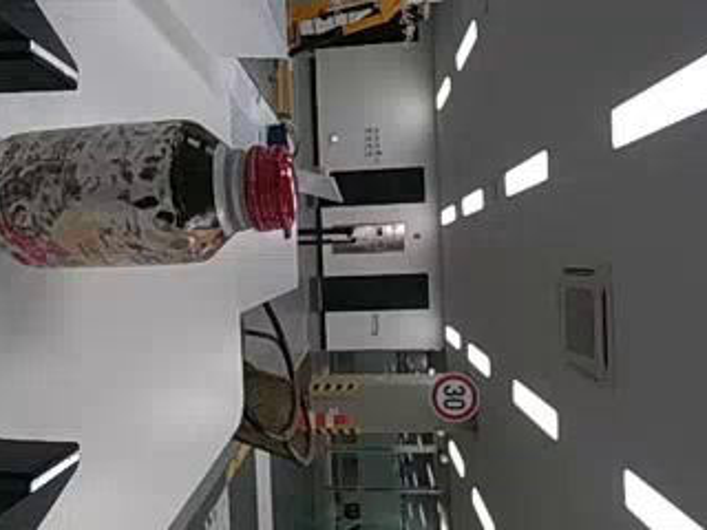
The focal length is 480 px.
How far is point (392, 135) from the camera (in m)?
8.033
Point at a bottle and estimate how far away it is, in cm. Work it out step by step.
Pixel: (135, 193)
Endpoints: (135, 125), (142, 264)
Size in pixels = sqrt((142 - 135)**2 + (264 - 125)**2) = 139 px
Physical size ~ 6.0 cm
Distance = focal length * physical size / size in pixels = 480 * 6.0 / 139 = 20.7 cm
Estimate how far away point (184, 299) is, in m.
0.446
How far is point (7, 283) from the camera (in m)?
0.222
